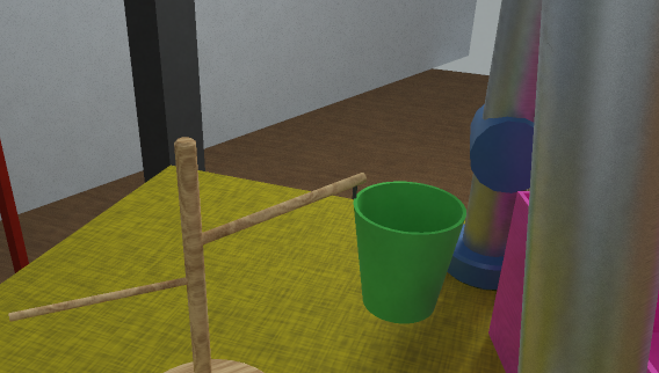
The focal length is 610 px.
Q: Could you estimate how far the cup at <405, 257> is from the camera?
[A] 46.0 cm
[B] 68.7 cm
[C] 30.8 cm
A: [A] 46.0 cm
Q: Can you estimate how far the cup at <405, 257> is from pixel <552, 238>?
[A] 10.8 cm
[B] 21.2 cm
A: [B] 21.2 cm
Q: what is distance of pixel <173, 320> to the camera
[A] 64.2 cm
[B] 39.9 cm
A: [A] 64.2 cm
